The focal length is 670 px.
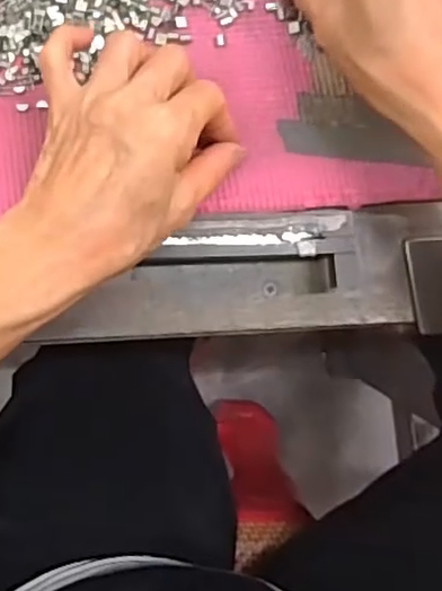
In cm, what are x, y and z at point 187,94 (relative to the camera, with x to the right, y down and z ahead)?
(-1.5, -9.4, 30.3)

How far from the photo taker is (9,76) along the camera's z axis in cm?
34.5

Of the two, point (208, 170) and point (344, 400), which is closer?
point (208, 170)

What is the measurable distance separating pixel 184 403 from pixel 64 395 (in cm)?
11.3

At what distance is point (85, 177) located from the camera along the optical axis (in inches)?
11.21

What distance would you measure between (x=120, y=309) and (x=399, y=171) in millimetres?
168

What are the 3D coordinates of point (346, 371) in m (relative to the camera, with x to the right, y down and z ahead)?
(0.178, 0.104, 1.073)

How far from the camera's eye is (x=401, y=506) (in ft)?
1.943

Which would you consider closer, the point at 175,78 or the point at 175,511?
the point at 175,78

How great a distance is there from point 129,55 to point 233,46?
0.269 feet

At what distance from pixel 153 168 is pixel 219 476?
0.395 metres

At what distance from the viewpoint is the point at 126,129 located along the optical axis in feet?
0.925

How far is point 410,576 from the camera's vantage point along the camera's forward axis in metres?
0.579

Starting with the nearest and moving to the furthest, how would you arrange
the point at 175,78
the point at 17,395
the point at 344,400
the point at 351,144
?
the point at 175,78, the point at 351,144, the point at 17,395, the point at 344,400

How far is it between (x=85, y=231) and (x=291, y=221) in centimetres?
11.4

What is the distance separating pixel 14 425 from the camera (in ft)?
1.864

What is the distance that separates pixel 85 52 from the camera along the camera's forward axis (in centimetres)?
31.4

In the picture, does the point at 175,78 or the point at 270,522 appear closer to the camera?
the point at 175,78

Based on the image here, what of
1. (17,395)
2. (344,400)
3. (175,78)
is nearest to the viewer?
(175,78)

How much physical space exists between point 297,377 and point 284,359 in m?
0.032

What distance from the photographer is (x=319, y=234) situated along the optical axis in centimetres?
34.8

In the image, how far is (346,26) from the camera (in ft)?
1.038

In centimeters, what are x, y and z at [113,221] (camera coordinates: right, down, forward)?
(-4.6, -3.2, 28.5)
